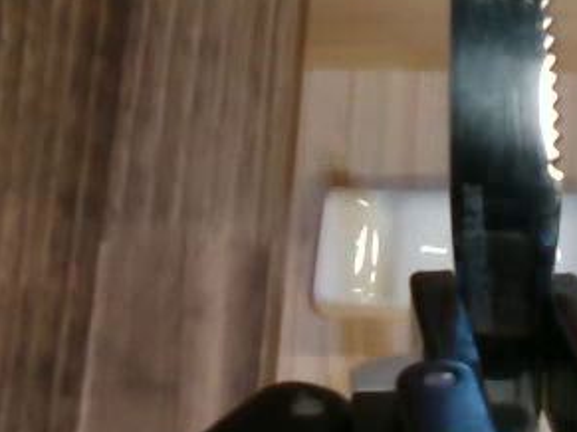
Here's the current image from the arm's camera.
Query: Depth check: which is nearer the camera, the spot at [322, 151] or the spot at [48, 351]?
Result: spot at [48, 351]
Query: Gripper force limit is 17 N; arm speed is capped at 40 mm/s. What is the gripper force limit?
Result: 17 N
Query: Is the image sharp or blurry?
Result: Blurry and low resolution
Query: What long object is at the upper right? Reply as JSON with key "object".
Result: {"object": "serrated knife blade"}
Query: depth from camera for the serrated blade at [506, 76]
(in centimetres)
Result: 16.5
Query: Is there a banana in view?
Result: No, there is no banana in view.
